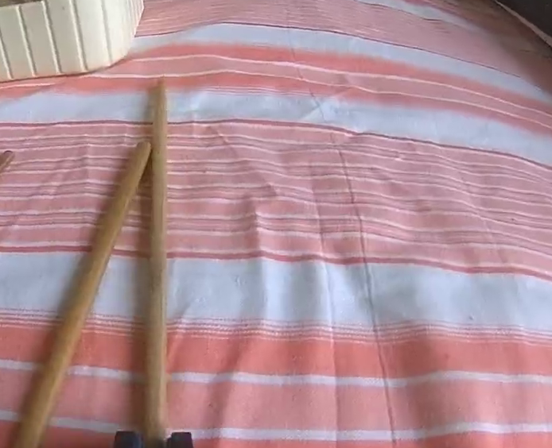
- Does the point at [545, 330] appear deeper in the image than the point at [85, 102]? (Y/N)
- N.
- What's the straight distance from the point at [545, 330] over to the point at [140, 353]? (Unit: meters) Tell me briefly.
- Close to 0.15 meters.
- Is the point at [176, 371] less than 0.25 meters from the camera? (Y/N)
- Y.
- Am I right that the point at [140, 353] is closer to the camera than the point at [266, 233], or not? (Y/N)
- Y.
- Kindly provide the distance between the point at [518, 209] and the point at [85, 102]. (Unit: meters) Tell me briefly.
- ~0.21 meters
